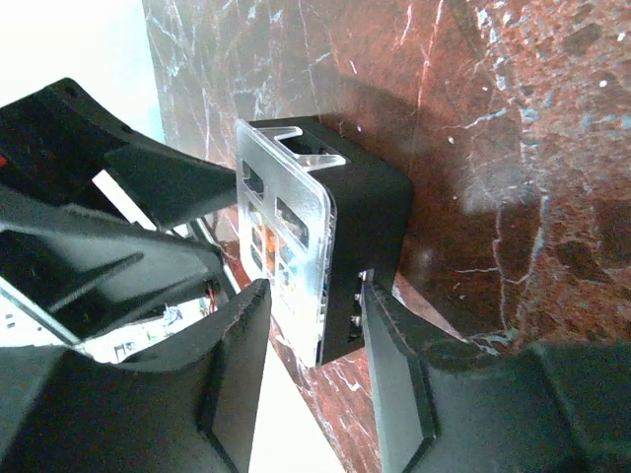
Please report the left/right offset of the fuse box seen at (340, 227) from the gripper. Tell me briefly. About 13 mm right, I think.
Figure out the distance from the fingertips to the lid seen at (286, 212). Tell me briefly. My estimate: 29 mm.
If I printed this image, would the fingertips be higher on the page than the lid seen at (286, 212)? No.
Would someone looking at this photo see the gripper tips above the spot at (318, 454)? Yes.
